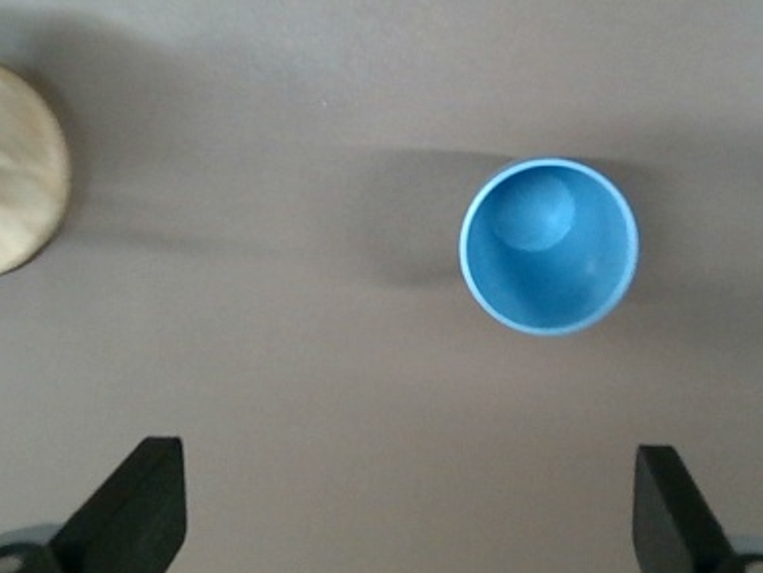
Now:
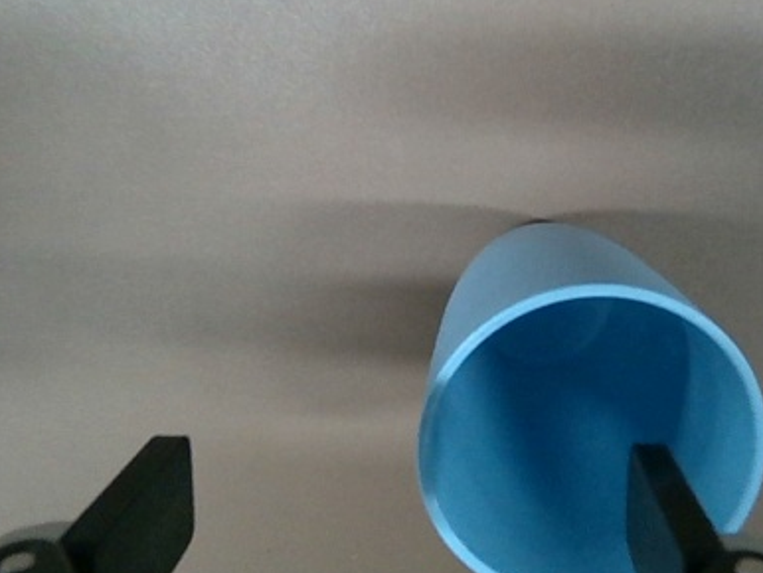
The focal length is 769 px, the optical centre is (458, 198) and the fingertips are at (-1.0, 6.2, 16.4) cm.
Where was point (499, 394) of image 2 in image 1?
[502, 279]
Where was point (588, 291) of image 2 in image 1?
[549, 162]
